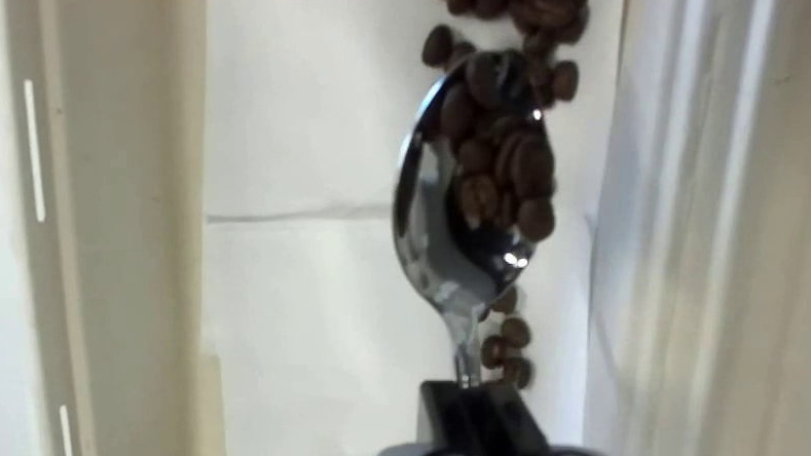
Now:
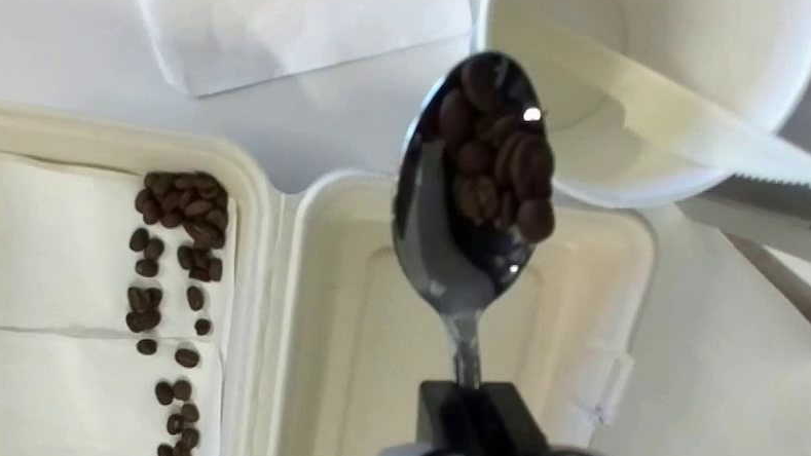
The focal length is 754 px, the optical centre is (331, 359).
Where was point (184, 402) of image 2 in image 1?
[506, 315]
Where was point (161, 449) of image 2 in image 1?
hidden
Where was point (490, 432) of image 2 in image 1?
on the gripper
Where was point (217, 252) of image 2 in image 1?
[567, 49]
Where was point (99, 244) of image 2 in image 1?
[374, 57]
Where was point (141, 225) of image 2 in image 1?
[441, 19]
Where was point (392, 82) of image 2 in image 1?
out of view
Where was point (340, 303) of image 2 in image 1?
[793, 106]
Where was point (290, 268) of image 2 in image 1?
[760, 2]
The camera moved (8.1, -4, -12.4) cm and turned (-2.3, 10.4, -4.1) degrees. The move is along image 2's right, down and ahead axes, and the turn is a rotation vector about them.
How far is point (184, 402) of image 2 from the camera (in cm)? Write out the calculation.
Same point in image 1: (506, 315)
Lens distortion: small
Corrected for the turn = (506, 315) rotated by (2.3, -10.4, 4.1) degrees = (370, 294)
Parallax in x = 370 - 184 = 186 px
Pixels from centre = 370 - 331 = 39 px
Depth = (focal length * move right - pixels from centre * move ahead) / parallax = (754 * 8.1 - 39 * (-12.4)) / 186 = (6107.4 - (-483.6)) / 186 = 6591 / 186 = 35.4 cm
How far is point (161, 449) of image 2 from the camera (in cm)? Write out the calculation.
Same point in image 1: hidden, so can't triangulate
Depth ≈ 35.8 cm
